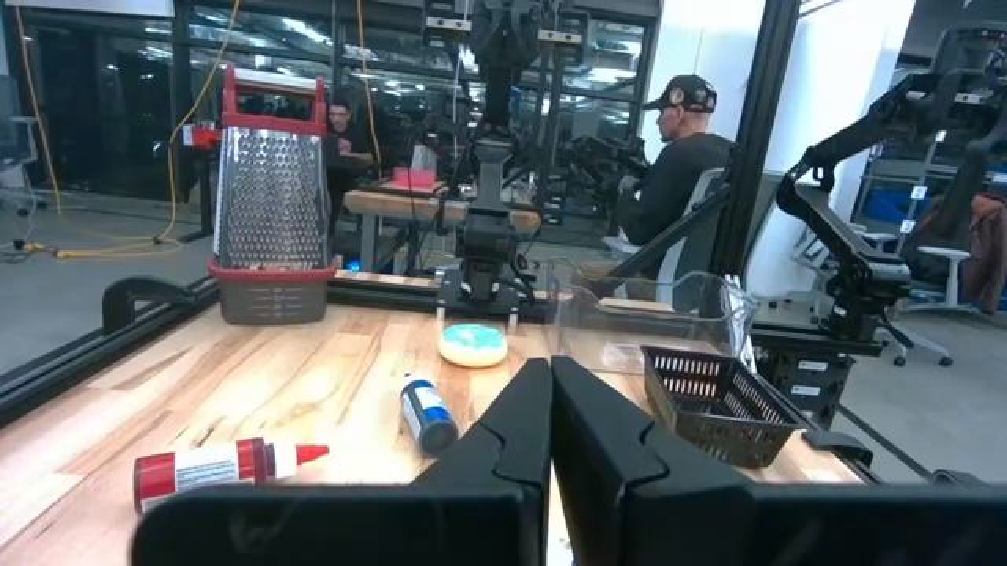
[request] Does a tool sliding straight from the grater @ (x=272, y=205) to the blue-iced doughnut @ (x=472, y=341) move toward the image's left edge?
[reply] no
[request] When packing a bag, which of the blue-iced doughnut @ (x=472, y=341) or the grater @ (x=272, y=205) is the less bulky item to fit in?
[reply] the blue-iced doughnut
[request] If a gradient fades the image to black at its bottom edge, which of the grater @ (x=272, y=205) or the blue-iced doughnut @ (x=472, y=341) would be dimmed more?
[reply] the blue-iced doughnut
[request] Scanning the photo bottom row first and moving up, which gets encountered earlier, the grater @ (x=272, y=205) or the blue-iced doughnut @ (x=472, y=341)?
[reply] the blue-iced doughnut
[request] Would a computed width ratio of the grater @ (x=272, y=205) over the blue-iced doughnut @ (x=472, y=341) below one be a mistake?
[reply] yes
